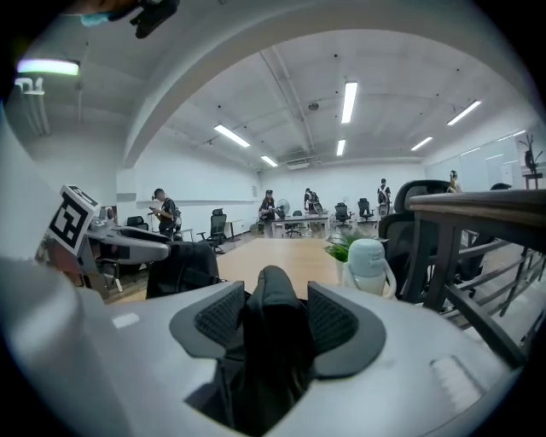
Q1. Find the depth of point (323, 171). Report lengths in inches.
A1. Around 222.5 inches.

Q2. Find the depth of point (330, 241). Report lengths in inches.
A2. Around 14.1 inches.

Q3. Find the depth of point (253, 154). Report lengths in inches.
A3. Around 197.1 inches.

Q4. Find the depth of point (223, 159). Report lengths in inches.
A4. Around 173.9 inches.

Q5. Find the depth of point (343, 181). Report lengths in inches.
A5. Around 215.3 inches.

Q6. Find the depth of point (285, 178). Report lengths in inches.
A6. Around 243.3 inches.

